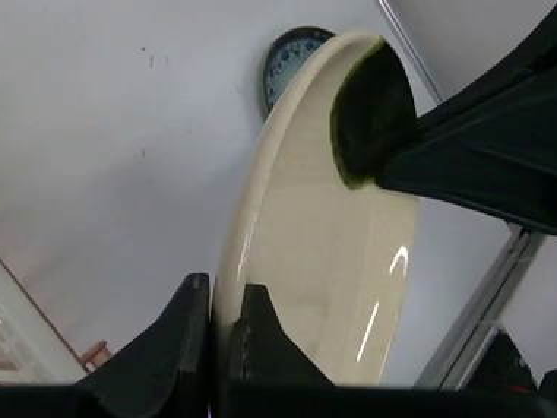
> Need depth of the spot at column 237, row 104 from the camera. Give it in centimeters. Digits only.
52.1
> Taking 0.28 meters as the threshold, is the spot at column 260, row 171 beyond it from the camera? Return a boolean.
False
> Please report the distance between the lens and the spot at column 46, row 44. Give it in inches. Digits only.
16.8
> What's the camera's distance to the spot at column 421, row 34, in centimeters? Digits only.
72.5
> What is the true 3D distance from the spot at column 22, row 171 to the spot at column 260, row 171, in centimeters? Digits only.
32.6
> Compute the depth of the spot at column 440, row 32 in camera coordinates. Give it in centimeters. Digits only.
71.1
